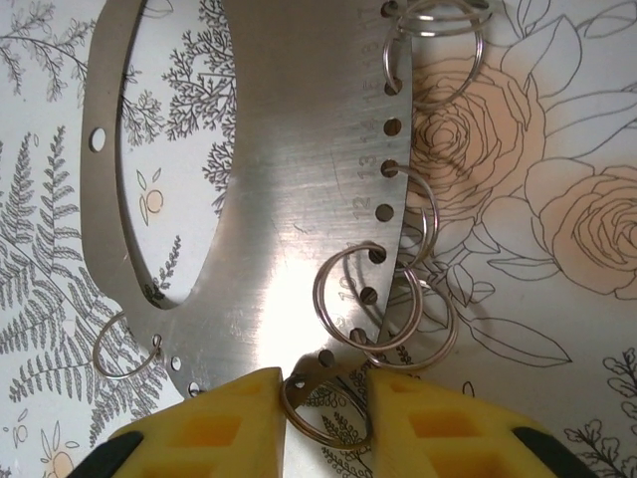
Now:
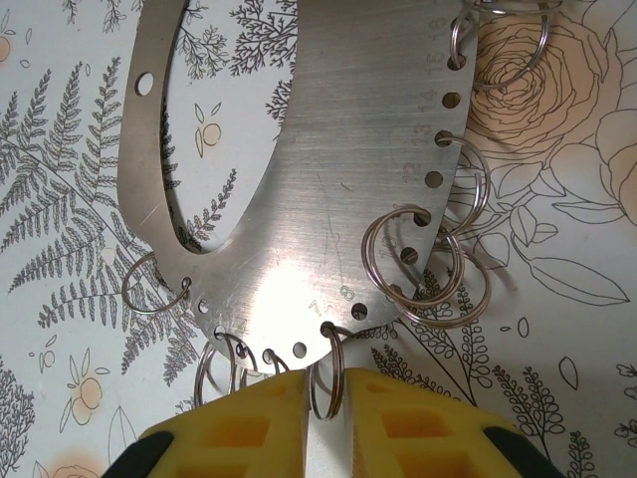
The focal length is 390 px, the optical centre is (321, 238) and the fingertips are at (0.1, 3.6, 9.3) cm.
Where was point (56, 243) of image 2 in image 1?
[20, 316]
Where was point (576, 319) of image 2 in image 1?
[520, 381]
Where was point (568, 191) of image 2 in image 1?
[502, 247]
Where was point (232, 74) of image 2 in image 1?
[169, 138]
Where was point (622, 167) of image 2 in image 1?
[553, 220]
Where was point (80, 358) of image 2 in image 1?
[50, 432]
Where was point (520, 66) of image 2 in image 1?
[443, 116]
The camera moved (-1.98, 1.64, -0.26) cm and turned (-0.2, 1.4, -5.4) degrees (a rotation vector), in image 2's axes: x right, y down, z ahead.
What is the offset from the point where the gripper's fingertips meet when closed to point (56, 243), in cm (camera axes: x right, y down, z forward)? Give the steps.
Same point in image 1: (20, 316)
Lens distortion: small
Corrected for the turn = (20, 316) rotated by (0.2, -1.4, 5.4) degrees = (-1, 286)
Disparity in x = -1 − 56 = -57 px
Pixels from centre = -1 − 321 = -322 px
Depth = (focal length × move right − pixels from centre × move ahead) / disparity = (390 × (-1.98) − (-322) × (-0.26)) / (-57) = (-772.2 − 83.72) / (-57) = -855.92 / (-57) = 15.0 cm
Right of the camera = (x − centre x) × depth / focal length = (56 − 321) × 15.0 / 390 = -10.2 cm
Down from the camera = (y − centre y) × depth / focal length = (243 − 238) × 15.0 / 390 = 0.2 cm
From the fingertips = (right, down, depth) − fingertips = (-10.2, 0.2, 15.0) − (0.1, 3.6, 9.3) = (-10.3, -3.4, 5.7) cm
Between the fingers? no
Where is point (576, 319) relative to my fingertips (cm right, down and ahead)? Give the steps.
Same point in image 1: (520, 381)
Lens distortion: small
Corrected for the turn = (520, 381) rotated by (0.2, -1.4, 5.4) degrees = (494, 395)
Disparity in x = 494 − 576 = -82 px
Pixels from centre = 494 − 321 = 173 px
Depth = (focal length × move right − pixels from centre × move ahead) / disparity = (390 × (-1.98) − 173 × (-0.26)) / (-82) = (-772.2 − (-44.98)) / (-82) = -727.22 / (-82) = 8.9 cm
Right of the camera = (x − centre x) × depth / focal length = (576 − 321) × 8.9 / 390 = 5.8 cm
Down from the camera = (y − centre y) × depth / focal length = (319 − 238) × 8.9 / 390 = 1.8 cm
From the fingertips = (right, down, depth) − fingertips = (5.8, 1.8, 8.9) − (0.1, 3.6, 9.3) = (5.7, -1.8, -0.4) cm
Between the fingers? no
